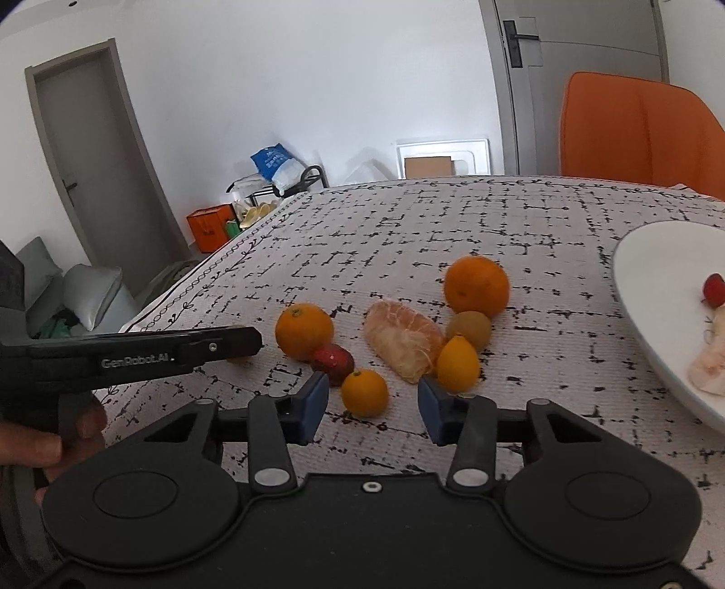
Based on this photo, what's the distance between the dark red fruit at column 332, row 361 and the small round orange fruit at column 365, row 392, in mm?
29 mm
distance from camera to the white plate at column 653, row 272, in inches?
7.0 in
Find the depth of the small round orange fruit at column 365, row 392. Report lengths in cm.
16.8 cm
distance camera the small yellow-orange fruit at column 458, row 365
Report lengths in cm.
16.7 cm
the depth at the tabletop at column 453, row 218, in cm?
33.5 cm
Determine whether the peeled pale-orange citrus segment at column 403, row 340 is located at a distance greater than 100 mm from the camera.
yes
